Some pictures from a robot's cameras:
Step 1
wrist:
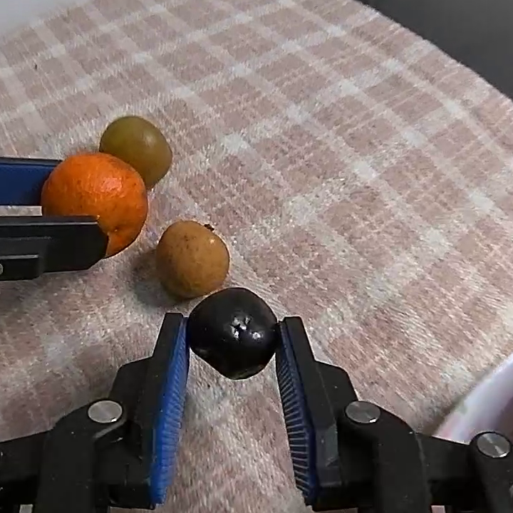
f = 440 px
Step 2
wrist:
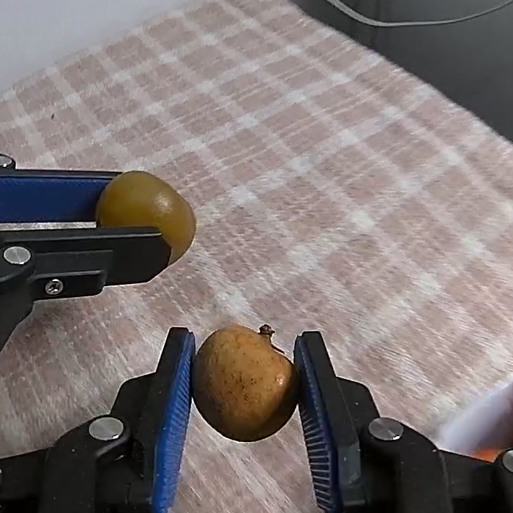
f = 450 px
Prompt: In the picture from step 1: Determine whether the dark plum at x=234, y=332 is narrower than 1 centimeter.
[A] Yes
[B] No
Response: [B]

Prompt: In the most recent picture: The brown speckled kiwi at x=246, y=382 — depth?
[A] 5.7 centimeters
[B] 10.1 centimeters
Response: [B]

